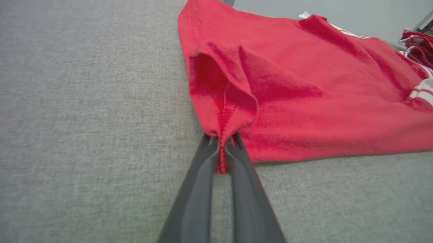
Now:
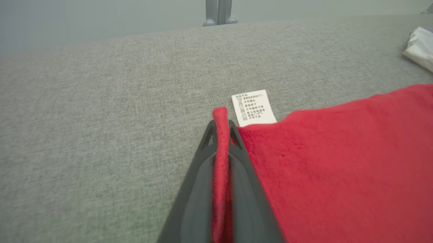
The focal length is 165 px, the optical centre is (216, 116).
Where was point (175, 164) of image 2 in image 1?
[179, 36]
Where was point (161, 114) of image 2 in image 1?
[174, 21]
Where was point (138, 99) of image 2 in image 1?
[163, 14]
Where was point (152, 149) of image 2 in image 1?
[168, 30]
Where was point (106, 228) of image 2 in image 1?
[143, 45]
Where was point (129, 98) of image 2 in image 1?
[158, 12]
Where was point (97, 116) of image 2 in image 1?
[139, 14]
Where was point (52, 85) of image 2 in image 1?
out of view
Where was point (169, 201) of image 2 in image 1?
[174, 44]
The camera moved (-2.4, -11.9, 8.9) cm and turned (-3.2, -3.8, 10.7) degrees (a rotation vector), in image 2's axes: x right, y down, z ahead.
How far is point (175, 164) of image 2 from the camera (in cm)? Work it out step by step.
Same point in image 1: (179, 36)
Lens distortion: small
Without the rotation = (179, 36) rotated by (3.2, 3.8, -10.7) degrees = (174, 33)
Parallax in y = 33 - 164 = -131 px
Pixels from centre = 33 - 116 = -83 px
Depth = (focal length * move down - pixels from centre * move ahead) / parallax = (165 * (-11.9) - (-83) * 8.9) / (-131) = (-1963.5 - (-738.7)) / (-131) = -1224.8 / (-131) = 9.3 cm
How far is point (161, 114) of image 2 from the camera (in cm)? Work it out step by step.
Same point in image 1: (174, 21)
Lens distortion: small
Without the rotation = (174, 21) rotated by (3.2, 3.8, -10.7) degrees = (166, 19)
Parallax in y = 19 - 114 = -95 px
Pixels from centre = 19 - 116 = -97 px
Depth = (focal length * move down - pixels from centre * move ahead) / parallax = (165 * (-11.9) - (-97) * 8.9) / (-95) = (-1963.5 - (-863.3)) / (-95) = -1100.2 / (-95) = 11.6 cm
